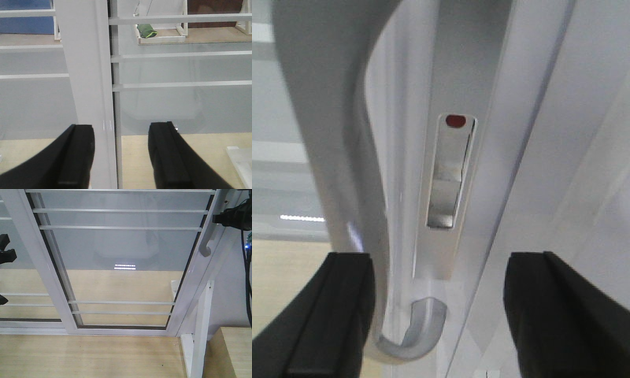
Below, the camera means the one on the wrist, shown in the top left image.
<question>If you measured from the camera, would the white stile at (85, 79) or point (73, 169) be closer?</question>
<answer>It looks like point (73, 169) is nearer.</answer>
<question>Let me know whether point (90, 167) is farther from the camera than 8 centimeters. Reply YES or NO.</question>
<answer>YES</answer>
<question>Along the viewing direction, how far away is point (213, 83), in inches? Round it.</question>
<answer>I'd estimate 15 inches.</answer>
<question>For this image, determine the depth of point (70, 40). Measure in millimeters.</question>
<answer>Depth: 327 millimeters.</answer>
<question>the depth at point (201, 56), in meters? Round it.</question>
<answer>Around 0.35 meters.</answer>
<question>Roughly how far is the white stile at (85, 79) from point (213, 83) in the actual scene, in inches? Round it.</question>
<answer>Estimated: 10 inches.</answer>
